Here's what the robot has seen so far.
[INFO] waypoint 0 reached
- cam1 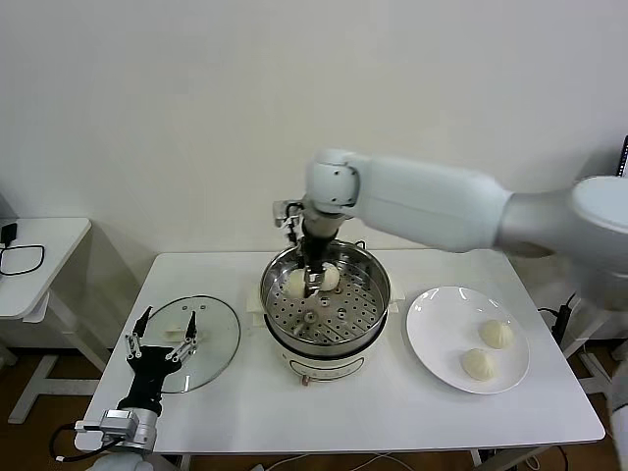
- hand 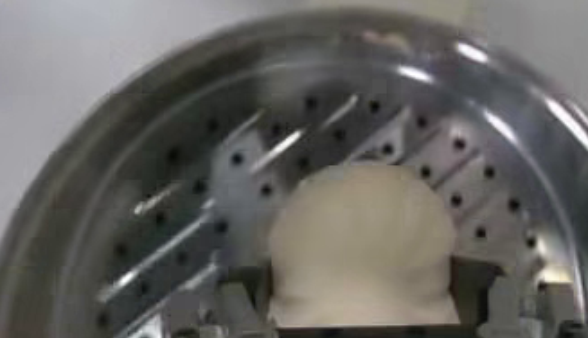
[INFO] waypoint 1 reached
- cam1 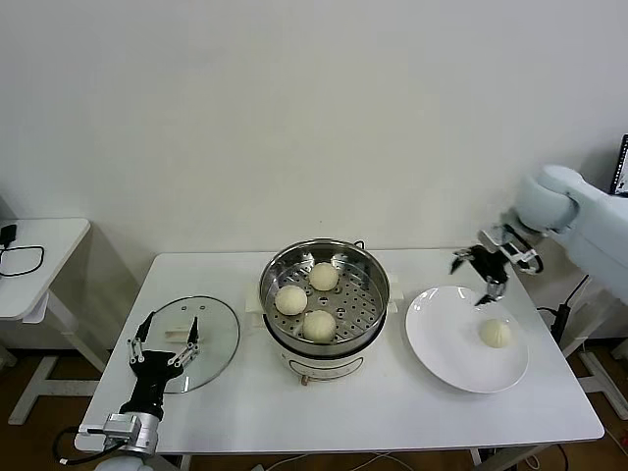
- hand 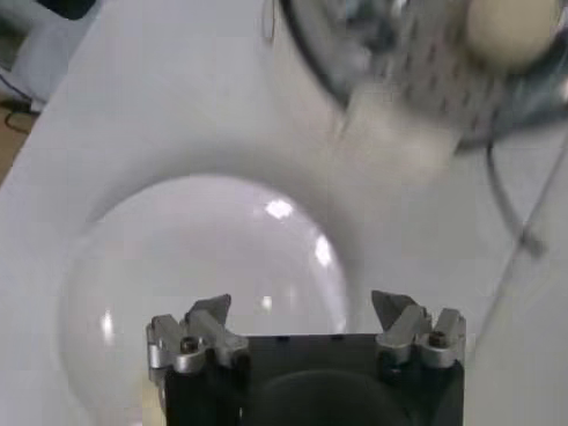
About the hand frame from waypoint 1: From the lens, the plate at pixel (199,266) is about 43.4 centimeters away.
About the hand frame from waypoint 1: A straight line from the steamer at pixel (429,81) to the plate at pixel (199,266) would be 30.1 centimeters long.
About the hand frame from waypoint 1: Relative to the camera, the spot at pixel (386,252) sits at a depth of 47.9 centimeters.
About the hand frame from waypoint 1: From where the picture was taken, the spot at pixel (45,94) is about 89.0 centimeters away.
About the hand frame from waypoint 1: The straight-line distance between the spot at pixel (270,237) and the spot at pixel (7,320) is 28.8 centimeters.
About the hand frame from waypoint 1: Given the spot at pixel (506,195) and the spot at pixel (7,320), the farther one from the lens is the spot at pixel (506,195).
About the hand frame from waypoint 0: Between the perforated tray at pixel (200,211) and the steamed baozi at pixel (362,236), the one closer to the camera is the steamed baozi.
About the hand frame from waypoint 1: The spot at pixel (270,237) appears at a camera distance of 44.1 centimeters.
